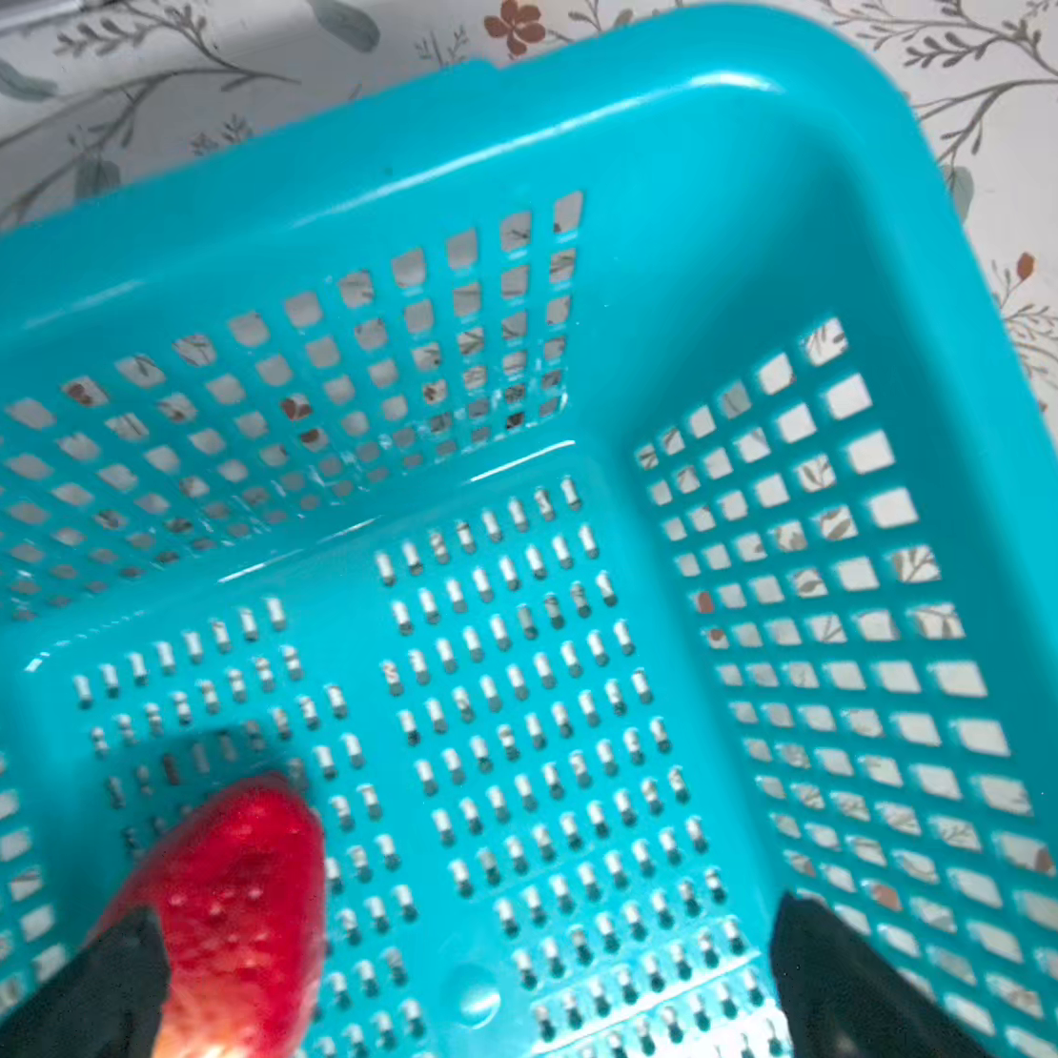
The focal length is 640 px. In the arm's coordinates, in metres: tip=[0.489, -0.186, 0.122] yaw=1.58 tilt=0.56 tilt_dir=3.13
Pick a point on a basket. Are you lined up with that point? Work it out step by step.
Basket: pixel (498, 470)
Where the gripper would land: (459, 783)
Gap right in the picture: about 0.013 m
Gap up in the picture: about 0.090 m
Picture right, in the arm's axes = (cos(yaw), sin(yaw)) = (cos(1.58), sin(1.58)) = (-0.009, 1.000)
Picture up, in the arm's axes = (-sin(yaw), cos(yaw)) = (-1.000, -0.009)
Move = gap right * picture right + gap up * picture up = 0.013 * (-0.009, 1.000) + 0.090 * (-1.000, -0.009) = (-0.090, 0.012) m
New position = tip + move = (0.489, -0.186) + (-0.090, 0.012) = (0.399, -0.174) m
Distance to move = sqrt((-0.090)^2 + 0.012^2) = 0.091 m
Lined up (within 0.02 m)? 0.091 >= 0.02, so no
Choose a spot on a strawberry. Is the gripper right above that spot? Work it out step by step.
Strawberry: pixel (231, 879)
Where the gripper would land: (459, 783)
Gap right in the picture: about -0.058 m
Gap up in the picture: about -0.015 m
Picture right, in the arm's axes = (cos(yaw), sin(yaw)) = (cos(1.58), sin(1.58)) = (-0.009, 1.000)
Picture up, in the arm's axes = (-sin(yaw), cos(yaw)) = (-1.000, -0.009)
Move = gap right * picture right + gap up * picture up = -0.058 * (-0.009, 1.000) + (-0.015) * (-1.000, -0.009) = (0.016, -0.058) m
New position = tip + move = (0.489, -0.186) + (0.016, -0.058) = (0.505, -0.244) m
Distance to move = sqrt(0.016^2 + (-0.058)^2) = 0.060 m
Lined up (within 0.02 m)? 0.060 >= 0.02, so no
